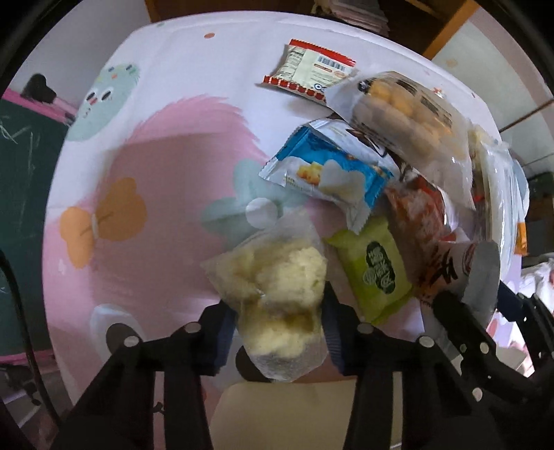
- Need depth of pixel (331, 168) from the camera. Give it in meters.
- 0.123 m
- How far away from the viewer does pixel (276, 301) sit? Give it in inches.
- 3.7 in
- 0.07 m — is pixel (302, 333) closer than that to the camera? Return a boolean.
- False
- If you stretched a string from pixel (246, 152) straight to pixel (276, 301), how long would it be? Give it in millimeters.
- 108 mm
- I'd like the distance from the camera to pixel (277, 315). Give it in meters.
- 0.094 m
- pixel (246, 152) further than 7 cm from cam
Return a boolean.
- True
